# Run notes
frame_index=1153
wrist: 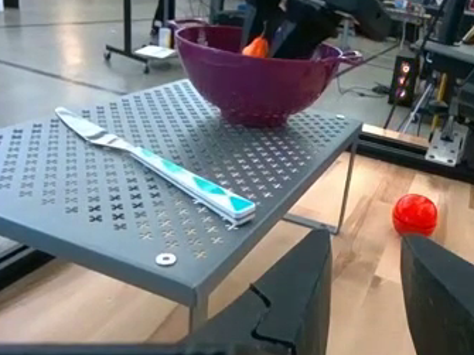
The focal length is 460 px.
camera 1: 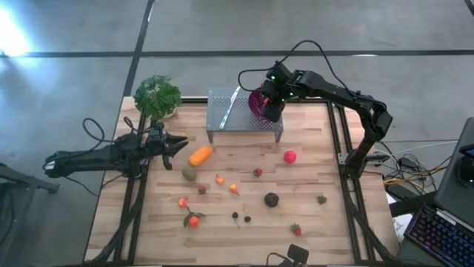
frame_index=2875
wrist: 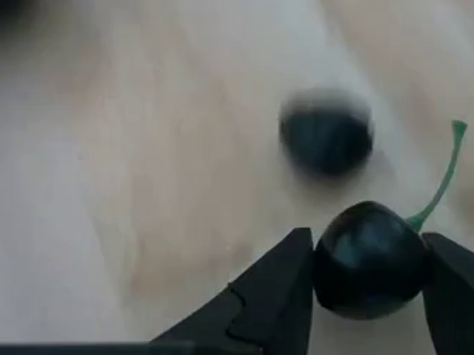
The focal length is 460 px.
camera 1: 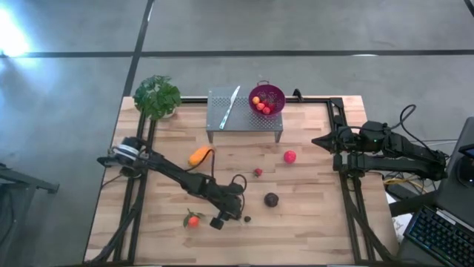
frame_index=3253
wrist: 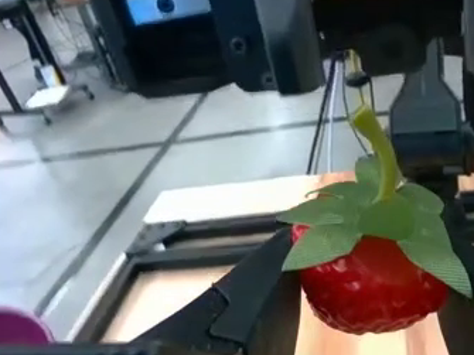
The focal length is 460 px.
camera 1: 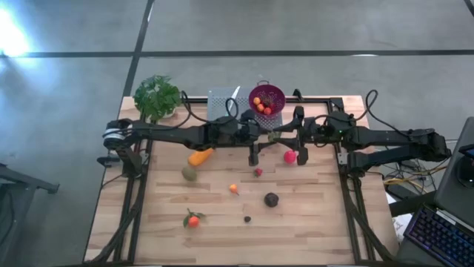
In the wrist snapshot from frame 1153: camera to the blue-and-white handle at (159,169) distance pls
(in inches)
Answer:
12.8 inches
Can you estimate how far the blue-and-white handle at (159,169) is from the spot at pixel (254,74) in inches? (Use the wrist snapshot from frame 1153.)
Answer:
4.8 inches
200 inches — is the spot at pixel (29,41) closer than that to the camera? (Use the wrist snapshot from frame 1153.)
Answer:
yes
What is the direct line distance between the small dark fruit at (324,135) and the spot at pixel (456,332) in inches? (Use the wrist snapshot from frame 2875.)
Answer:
2.3 inches
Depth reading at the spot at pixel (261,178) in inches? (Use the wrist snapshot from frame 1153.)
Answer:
13.4 inches
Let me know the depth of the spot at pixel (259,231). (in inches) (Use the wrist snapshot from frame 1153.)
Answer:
11.1 inches
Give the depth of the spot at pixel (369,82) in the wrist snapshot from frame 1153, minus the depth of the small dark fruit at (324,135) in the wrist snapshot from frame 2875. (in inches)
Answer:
133.7 inches
